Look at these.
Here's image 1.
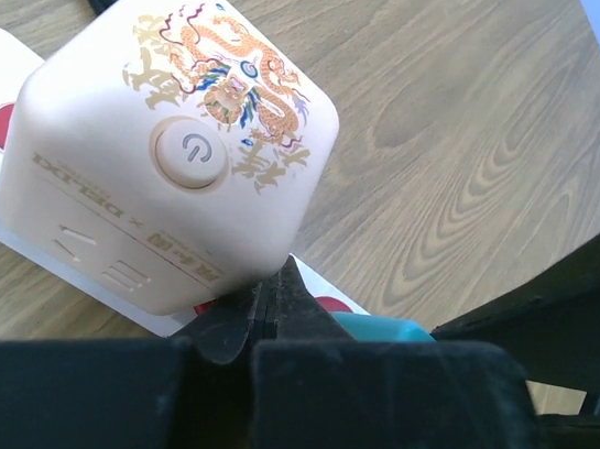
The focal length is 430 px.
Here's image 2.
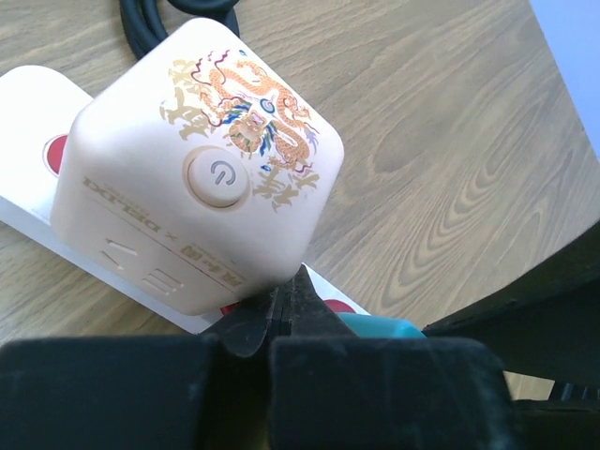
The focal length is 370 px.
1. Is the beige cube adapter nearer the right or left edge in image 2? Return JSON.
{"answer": "left"}
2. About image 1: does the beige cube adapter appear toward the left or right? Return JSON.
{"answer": "left"}
